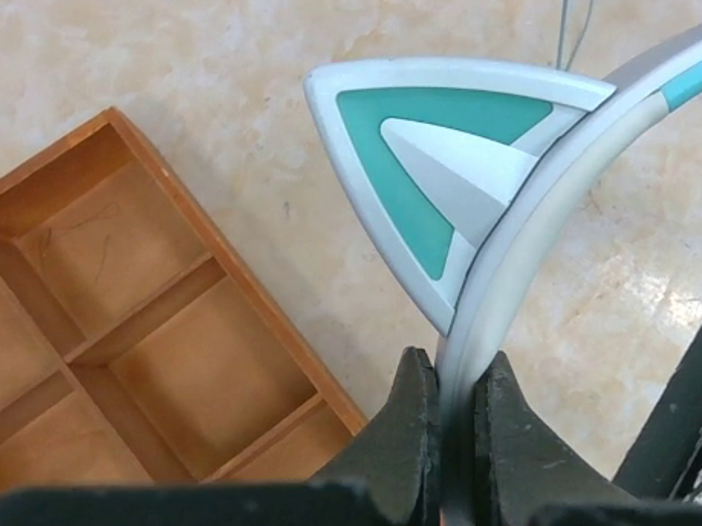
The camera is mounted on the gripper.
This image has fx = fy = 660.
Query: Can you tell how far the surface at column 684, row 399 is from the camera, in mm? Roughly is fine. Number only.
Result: 343
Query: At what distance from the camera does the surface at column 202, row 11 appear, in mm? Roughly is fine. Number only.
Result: 402
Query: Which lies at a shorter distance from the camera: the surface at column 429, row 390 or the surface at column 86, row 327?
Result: surface at column 429, row 390
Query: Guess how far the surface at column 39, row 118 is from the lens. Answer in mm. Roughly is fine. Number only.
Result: 396
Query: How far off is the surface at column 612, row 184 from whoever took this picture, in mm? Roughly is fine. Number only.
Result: 365
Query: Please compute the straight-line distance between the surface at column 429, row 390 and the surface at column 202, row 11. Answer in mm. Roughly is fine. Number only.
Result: 349
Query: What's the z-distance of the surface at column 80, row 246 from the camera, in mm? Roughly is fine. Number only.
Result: 378
